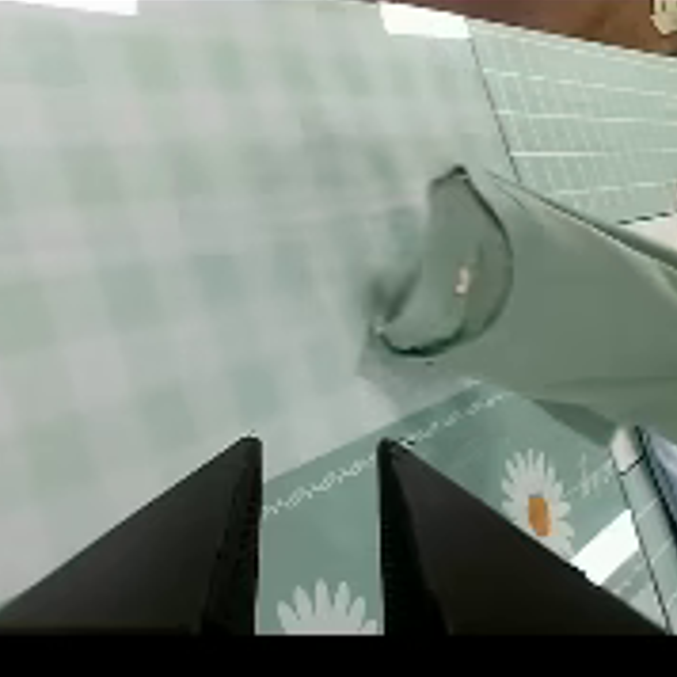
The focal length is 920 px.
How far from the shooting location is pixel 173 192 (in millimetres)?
598

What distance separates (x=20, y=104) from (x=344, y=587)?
36.8cm

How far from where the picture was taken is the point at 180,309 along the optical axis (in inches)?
22.63

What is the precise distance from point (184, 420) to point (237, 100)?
0.838 ft

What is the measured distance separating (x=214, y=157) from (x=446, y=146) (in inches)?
12.39

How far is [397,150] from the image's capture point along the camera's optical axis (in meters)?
0.814

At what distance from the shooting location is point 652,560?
0.962 m

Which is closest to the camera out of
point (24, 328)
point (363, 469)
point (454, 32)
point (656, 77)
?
point (24, 328)

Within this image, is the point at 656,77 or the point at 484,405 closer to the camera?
the point at 484,405

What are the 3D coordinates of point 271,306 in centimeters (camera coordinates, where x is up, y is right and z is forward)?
(2.3, -4.6, 63.8)

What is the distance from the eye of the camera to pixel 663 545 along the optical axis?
0.991 meters

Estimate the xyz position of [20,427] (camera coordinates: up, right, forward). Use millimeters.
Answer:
(-46, -164, 472)

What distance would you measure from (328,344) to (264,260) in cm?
7.9

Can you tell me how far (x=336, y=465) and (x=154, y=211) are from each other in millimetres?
215

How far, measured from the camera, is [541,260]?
590 millimetres

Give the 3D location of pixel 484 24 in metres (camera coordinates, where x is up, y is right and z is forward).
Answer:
(0.352, 0.164, 1.020)

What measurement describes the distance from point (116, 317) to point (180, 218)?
94 millimetres

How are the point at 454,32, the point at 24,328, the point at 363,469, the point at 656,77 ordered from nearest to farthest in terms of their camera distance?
the point at 24,328
the point at 363,469
the point at 454,32
the point at 656,77

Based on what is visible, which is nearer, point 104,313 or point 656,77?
point 104,313

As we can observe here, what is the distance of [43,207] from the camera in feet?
1.707

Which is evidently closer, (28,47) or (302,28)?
(28,47)

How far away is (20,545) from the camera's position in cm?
45.5

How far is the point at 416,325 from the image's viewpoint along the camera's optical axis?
679 millimetres
